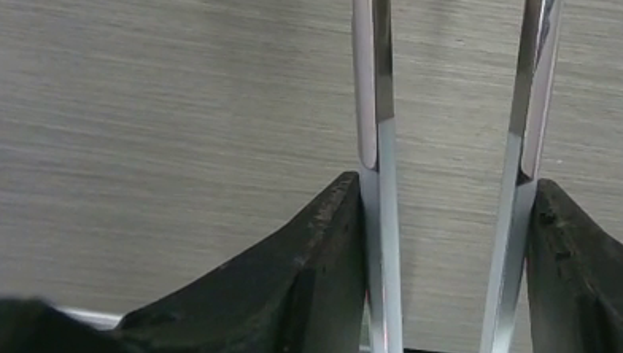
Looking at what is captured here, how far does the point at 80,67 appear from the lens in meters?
0.290

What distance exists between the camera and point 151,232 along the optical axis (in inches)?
14.61

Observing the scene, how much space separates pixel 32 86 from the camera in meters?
0.304

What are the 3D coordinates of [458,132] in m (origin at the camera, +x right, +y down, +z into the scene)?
(0.060, -0.018, 0.278)

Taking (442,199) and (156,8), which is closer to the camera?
(156,8)

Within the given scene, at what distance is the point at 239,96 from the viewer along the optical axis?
286 mm

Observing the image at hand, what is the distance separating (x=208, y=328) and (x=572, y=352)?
0.041m

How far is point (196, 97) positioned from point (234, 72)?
2.3cm

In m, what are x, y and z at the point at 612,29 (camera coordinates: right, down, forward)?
(0.105, -0.051, 0.224)

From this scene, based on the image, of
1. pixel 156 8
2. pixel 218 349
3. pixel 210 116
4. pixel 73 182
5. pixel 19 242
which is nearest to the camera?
pixel 218 349

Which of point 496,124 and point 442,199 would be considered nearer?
point 496,124

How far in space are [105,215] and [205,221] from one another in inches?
1.96

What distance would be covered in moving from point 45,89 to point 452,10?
0.172 m

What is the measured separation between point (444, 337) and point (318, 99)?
194 mm

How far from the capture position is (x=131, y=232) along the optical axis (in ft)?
1.227

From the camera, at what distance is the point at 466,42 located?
241 millimetres

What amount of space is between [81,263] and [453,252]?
201 mm

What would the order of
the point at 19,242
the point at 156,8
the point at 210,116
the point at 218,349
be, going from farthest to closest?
the point at 19,242
the point at 210,116
the point at 156,8
the point at 218,349

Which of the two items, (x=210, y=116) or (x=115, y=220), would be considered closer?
(x=210, y=116)

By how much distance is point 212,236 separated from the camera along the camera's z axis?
1.194 ft

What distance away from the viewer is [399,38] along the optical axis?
0.247 m

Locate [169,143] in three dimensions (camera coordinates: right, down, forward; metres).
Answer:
(-0.059, -0.015, 0.315)

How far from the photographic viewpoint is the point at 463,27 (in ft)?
0.778
